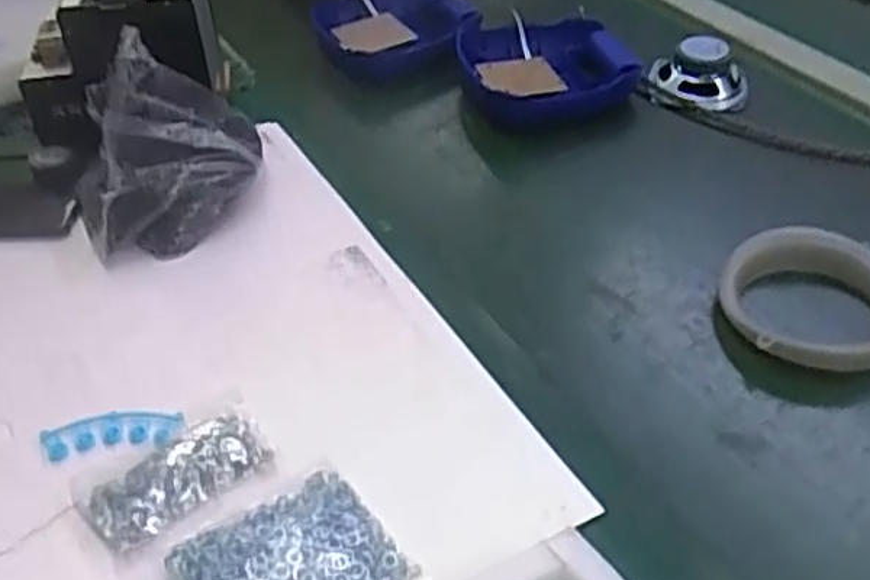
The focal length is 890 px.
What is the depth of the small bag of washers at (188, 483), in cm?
59.1
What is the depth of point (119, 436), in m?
0.629
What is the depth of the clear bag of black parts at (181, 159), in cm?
81.5
